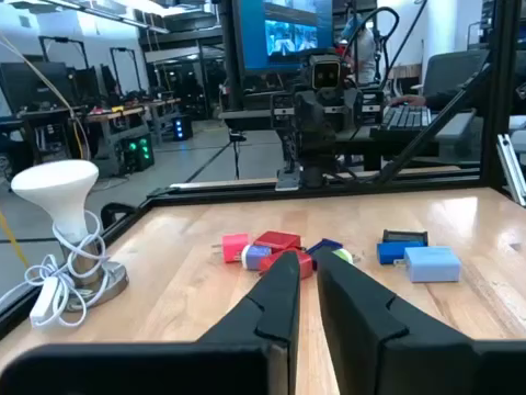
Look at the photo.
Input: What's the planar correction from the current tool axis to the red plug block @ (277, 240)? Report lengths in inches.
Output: 0.2 inches to the left, 6.5 inches down.
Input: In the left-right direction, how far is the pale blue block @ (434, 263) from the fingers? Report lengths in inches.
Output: 7.1 inches to the right.
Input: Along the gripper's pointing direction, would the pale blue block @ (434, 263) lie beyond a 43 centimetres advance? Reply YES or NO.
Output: NO.
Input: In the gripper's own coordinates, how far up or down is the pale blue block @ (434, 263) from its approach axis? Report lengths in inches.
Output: 6.1 inches down.
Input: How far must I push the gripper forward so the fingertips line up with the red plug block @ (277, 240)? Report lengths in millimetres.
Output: 350 millimetres.
